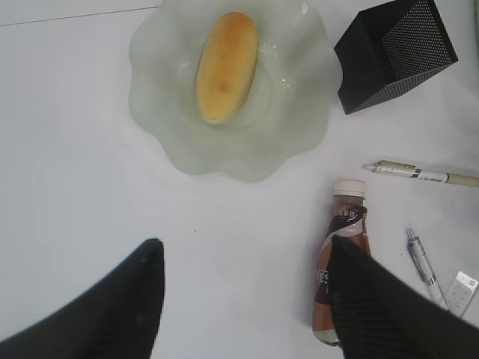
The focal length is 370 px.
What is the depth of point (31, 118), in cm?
41.4
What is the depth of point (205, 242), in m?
0.408
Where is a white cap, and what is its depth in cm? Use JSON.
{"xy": [345, 187], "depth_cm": 38.4}
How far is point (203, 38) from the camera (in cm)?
41.2
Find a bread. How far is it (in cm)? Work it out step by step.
Location: (227, 67)
Endpoints: (200, 60), (254, 76)
Apparent size = √((254 - 200)² + (76 - 60)²) = 56 px
Real size ≈ 5.7 cm
Distance from the camera = focal length × real size / apparent size = 370 × 5.7 / 56 = 37.7 cm
